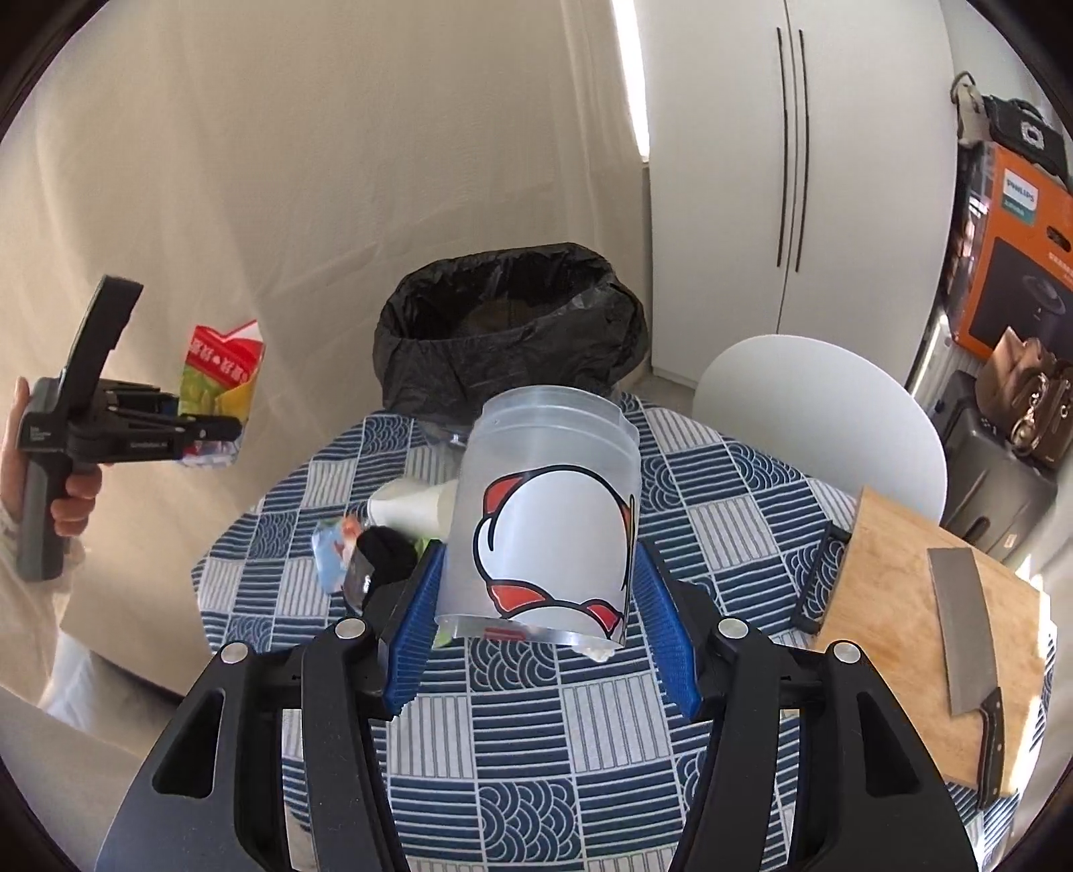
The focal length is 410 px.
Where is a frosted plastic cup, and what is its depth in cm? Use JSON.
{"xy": [542, 540], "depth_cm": 9.4}
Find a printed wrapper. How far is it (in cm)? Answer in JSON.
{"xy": [218, 383], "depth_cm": 23.9}
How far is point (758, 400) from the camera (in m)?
0.508
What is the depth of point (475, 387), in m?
0.323
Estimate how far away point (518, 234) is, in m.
0.870
